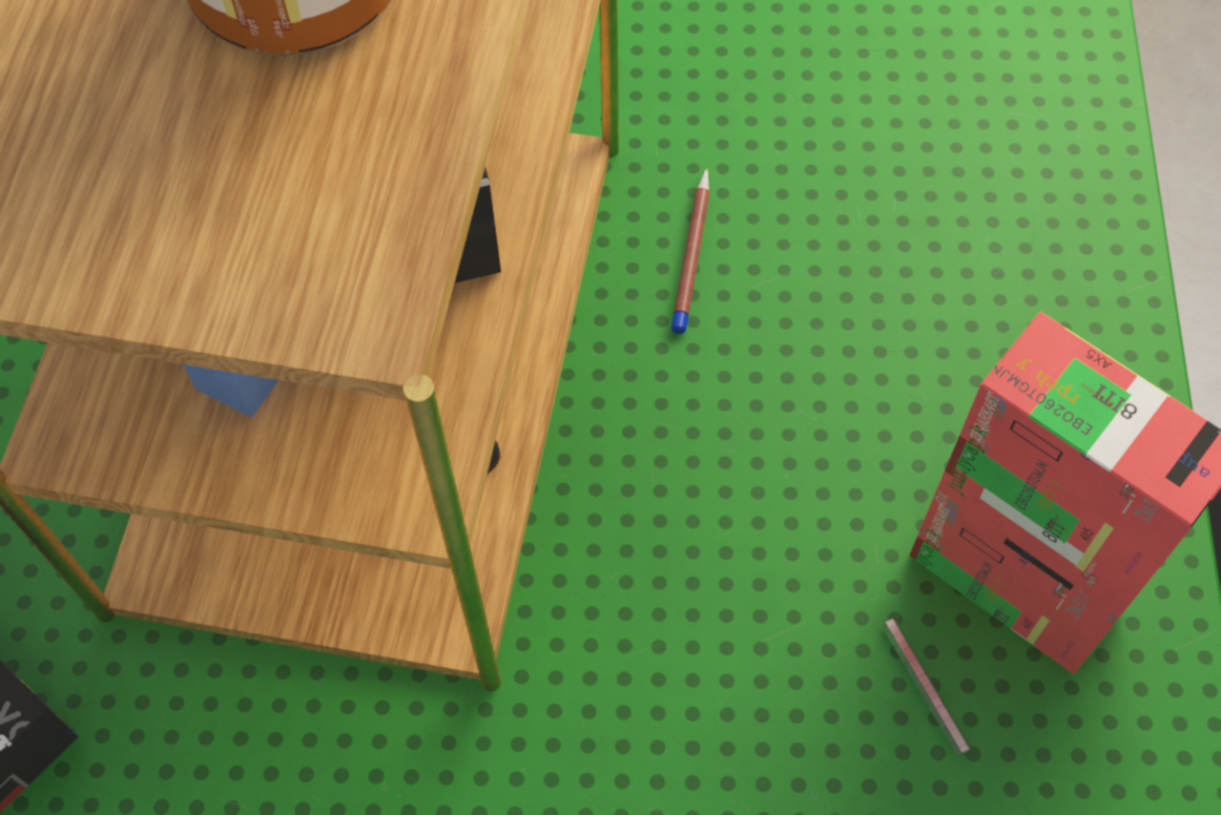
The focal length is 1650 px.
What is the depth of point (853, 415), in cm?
81.0
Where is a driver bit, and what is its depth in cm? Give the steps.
Pixel: (926, 687)
Opposite edges: (887, 621), (964, 753)
Span in pixels = sqrt((964 - 887)^2 + (753 - 621)^2) = 153 px
Actual span ≈ 6.7 cm
Depth = focal length * actual span / span in pixels = 1650 * 6.7 / 153 = 72.3 cm
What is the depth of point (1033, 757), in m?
0.734
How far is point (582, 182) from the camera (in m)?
0.860
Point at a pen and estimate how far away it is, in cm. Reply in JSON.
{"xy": [691, 257], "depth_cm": 84.3}
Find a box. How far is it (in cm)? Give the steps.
Pixel: (1066, 491)
Opposite edges: (965, 420), (1162, 562)
Span in pixels = sqrt((1162 - 965)^2 + (562 - 420)^2) = 243 px
Actual span ≈ 9.1 cm
Depth = focal length * actual span / span in pixels = 1650 * 9.1 / 243 = 61.8 cm
